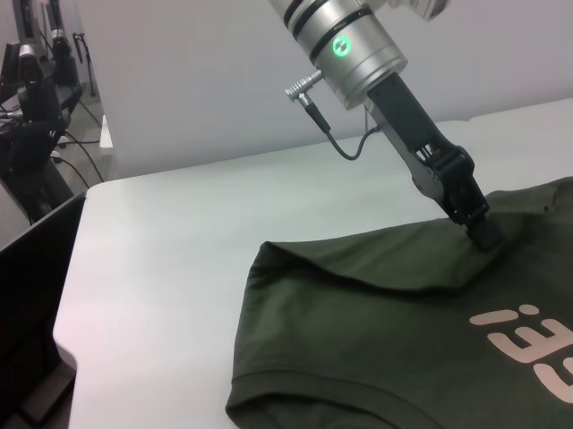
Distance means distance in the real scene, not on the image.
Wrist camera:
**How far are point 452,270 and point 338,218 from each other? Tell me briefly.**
Around 16.8 centimeters, point to point.

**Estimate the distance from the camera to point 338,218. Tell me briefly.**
About 60.4 centimeters.

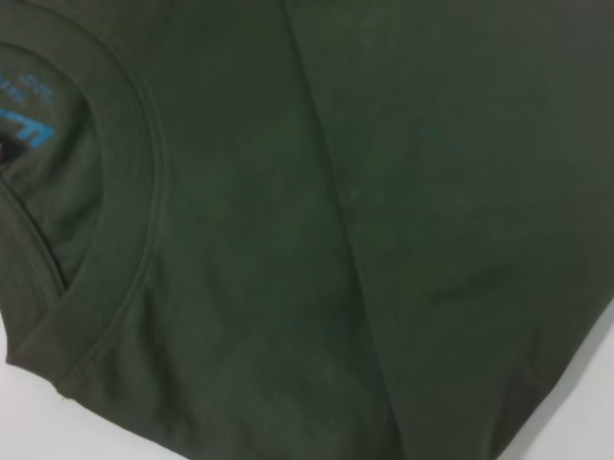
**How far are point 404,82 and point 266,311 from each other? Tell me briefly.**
Around 11.0 centimeters, point to point.

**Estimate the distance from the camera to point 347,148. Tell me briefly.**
About 23.9 centimeters.

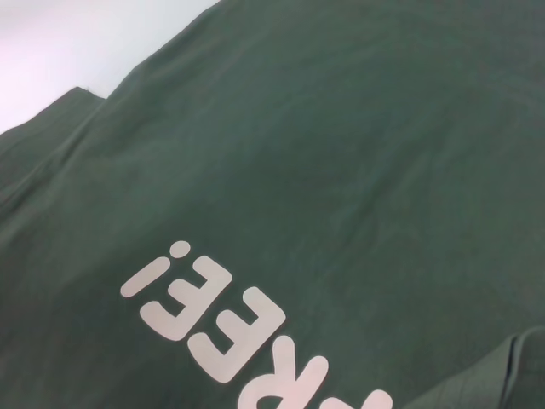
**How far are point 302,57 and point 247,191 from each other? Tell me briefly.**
Around 15.1 centimeters, point to point.

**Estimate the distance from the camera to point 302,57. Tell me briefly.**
About 44.7 centimeters.

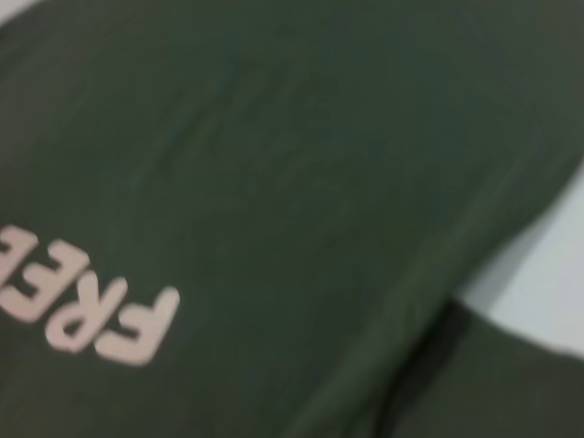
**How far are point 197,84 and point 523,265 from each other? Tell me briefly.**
Around 29.3 centimeters, point to point.

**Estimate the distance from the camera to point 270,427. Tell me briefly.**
About 32.6 centimeters.

